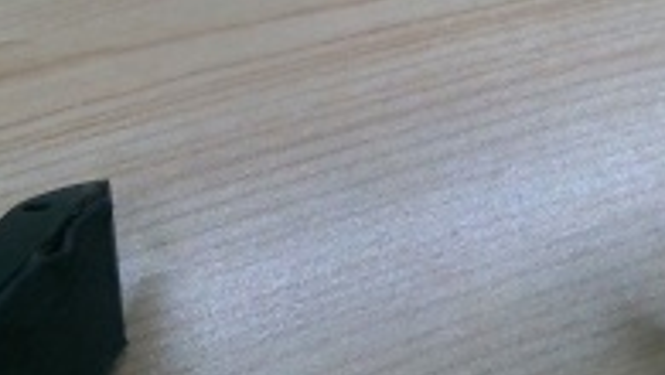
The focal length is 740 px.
> From the surface at <56, 1>, how far is the surface at <448, 168>? Give it in centimeters. Answer in JSON.
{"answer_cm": 7.4}
> The surface at <448, 168> is less than 20 cm from camera, true? Answer in JSON.
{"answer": true}
> What's the depth of the surface at <581, 35> in this frame? Give it in centimeters. Answer in JSON.
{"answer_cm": 12.6}
> What's the 3D distance the surface at <581, 35> to the surface at <632, 274>? Give it in centimeters. Answer in JSON.
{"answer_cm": 4.3}
> For the log: distance between the surface at <390, 73> and the surface at <46, 151>? Give it in centimeters. Answer in JSON.
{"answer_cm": 5.6}
